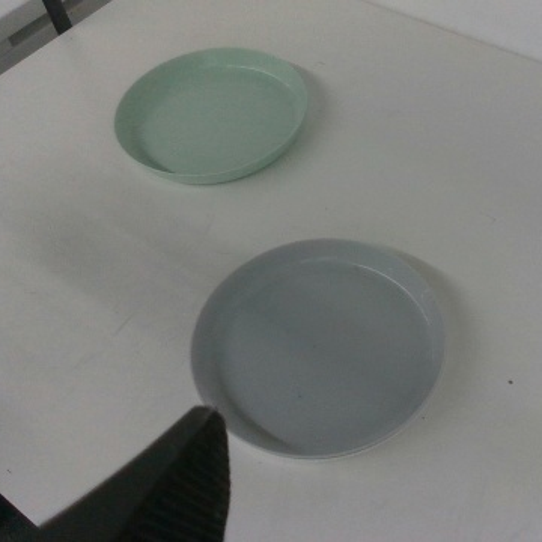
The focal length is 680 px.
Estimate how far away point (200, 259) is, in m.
0.567
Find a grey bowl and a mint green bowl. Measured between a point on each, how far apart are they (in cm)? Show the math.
Grey bowl: pixel (319, 345), depth: about 50.4 cm
Mint green bowl: pixel (213, 115), depth: about 66.9 cm
Offset across the image: about 23.7 cm
Depth offset = 66.9 - 50.4 = 16.5 cm
Distance = sqrt(offset across the image^2 + depth offset^2) = sqrt(23.7^2 + 16.5^2) = 28.9 cm
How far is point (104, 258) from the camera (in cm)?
57.7
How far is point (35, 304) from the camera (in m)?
0.552
